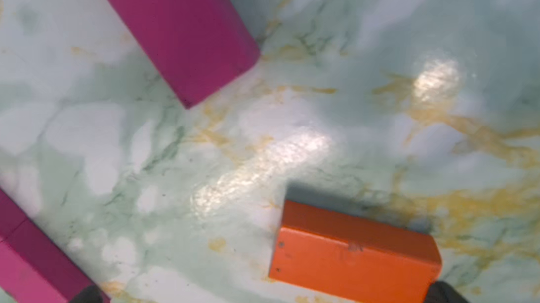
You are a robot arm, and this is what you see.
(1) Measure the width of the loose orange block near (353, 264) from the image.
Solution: Somewhere near 31 millimeters.
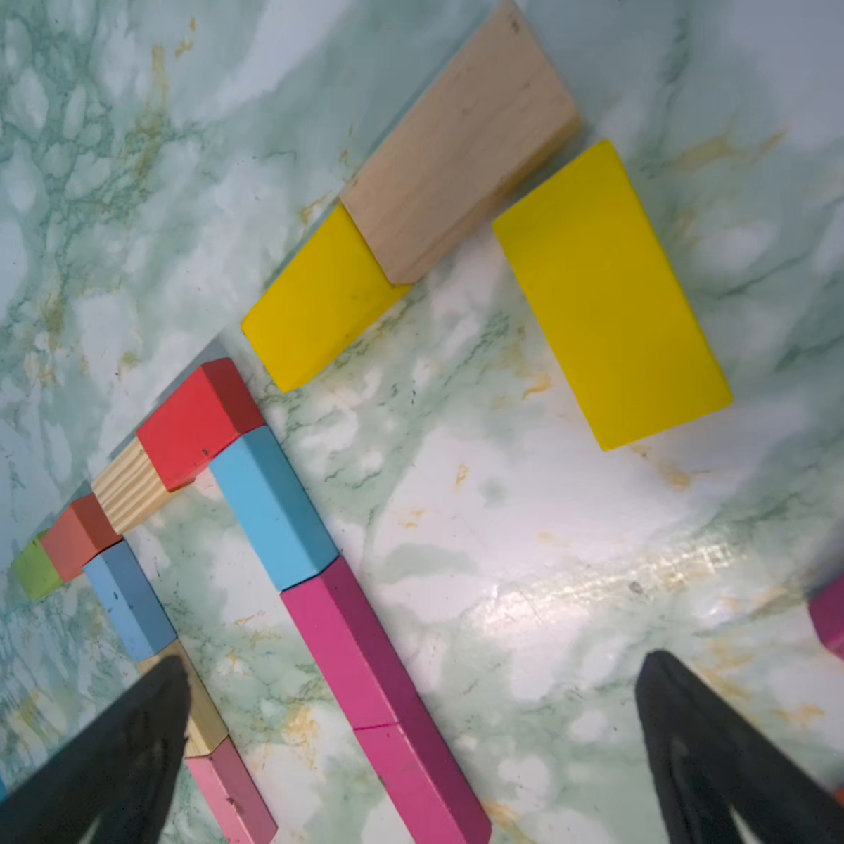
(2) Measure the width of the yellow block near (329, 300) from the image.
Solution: Somewhere near 31 millimeters.
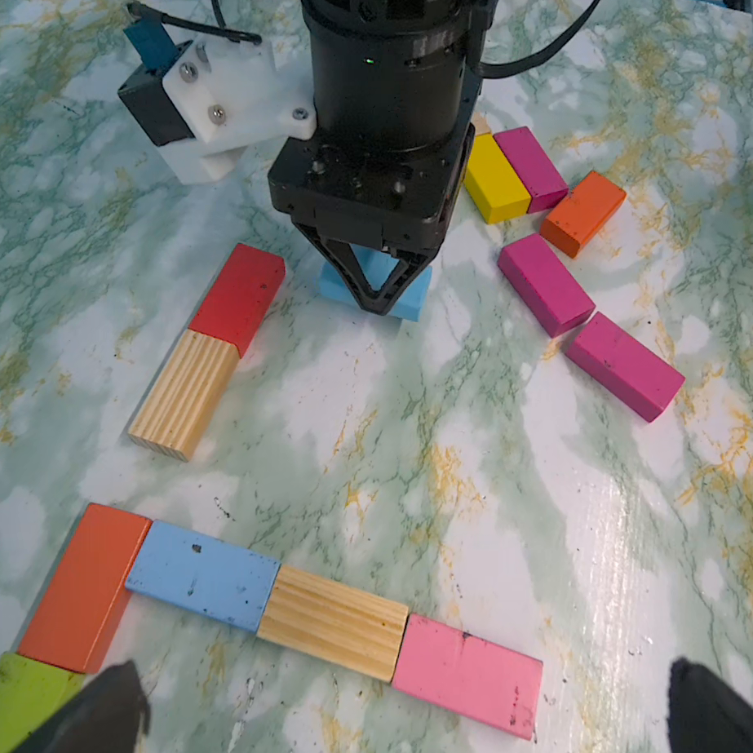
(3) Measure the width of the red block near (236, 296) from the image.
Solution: Somewhere near 34 millimeters.
